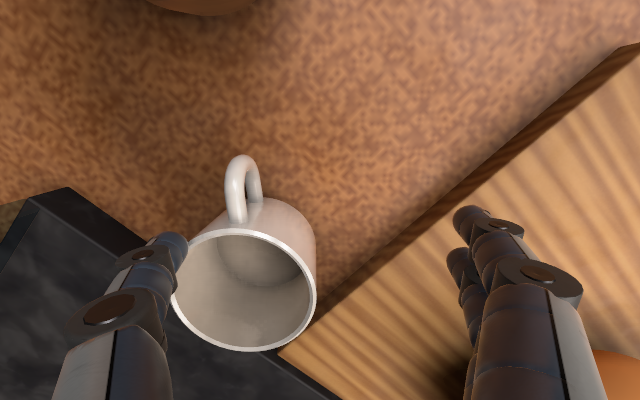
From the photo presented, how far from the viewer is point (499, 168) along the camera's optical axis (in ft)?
0.552

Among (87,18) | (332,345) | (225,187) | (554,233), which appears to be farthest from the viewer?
(332,345)

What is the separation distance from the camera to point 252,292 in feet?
0.688

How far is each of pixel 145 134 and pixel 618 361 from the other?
361 mm

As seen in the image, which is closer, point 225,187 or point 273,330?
point 225,187

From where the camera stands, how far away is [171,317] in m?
0.201

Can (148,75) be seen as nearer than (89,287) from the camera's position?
Yes

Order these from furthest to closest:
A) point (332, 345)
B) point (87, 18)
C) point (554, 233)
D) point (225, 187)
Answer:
point (332, 345) > point (554, 233) > point (87, 18) > point (225, 187)

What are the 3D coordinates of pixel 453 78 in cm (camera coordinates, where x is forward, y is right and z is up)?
(16.9, 9.1, 8.3)

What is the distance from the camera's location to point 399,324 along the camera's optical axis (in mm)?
210

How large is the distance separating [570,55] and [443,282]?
177mm

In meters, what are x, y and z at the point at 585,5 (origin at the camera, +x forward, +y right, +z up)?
(0.155, 0.166, 0.121)

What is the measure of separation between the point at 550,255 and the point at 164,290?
0.250 metres

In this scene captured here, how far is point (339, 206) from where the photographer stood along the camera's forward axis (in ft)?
0.657

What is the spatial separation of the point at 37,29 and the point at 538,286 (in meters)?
0.291

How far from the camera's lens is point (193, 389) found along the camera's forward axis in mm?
227

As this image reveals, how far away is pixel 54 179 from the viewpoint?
0.642ft

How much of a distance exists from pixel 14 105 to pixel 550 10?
14.50 inches

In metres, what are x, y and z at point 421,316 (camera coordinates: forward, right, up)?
(0.207, 0.085, -0.097)

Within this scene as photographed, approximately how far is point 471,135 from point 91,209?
11.66 inches

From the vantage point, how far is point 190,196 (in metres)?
0.199

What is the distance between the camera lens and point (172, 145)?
0.186 m
